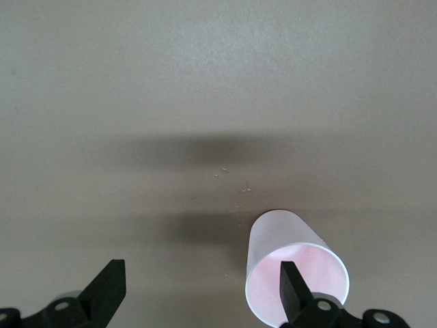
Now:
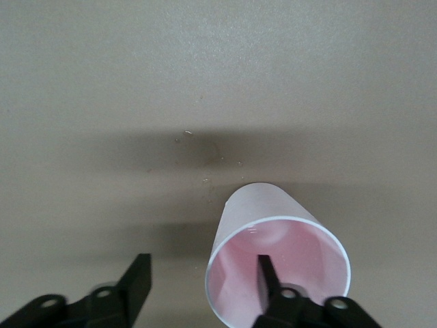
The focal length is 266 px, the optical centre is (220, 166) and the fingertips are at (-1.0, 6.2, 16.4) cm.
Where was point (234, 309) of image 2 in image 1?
[261, 307]
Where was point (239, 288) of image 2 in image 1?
[264, 291]
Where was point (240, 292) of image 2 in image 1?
[265, 294]
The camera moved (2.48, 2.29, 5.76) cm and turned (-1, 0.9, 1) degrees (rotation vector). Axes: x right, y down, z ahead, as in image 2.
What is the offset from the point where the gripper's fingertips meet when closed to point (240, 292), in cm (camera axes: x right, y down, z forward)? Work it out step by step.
Same point in image 1: (265, 294)
Lens distortion: small
Corrected for the turn = (265, 294) rotated by (1, -0.9, -1) degrees = (263, 287)
Disparity in x = 263 - 240 = 23 px
Pixels from centre = 263 - 220 = 43 px
Depth = (focal length · move right - pixels from centre · move ahead) / disparity = (266 · 2.48 - 43 · 5.76) / 23 = (659.68 - 247.68) / 23 = 412 / 23 = 17.9 cm
Right of the camera = (x - centre x) · depth / focal length = (240 - 220) · 17.9 / 266 = 1.3 cm
Down from the camera = (y - centre y) · depth / focal length = (292 - 166) · 17.9 / 266 = 8.5 cm
From the fingertips = (right, down, depth) - fingertips = (1.3, 8.5, 17.9) - (-1.0, 6.2, 16.4) = (2.3, 2.3, 1.5) cm
Between the fingers? no
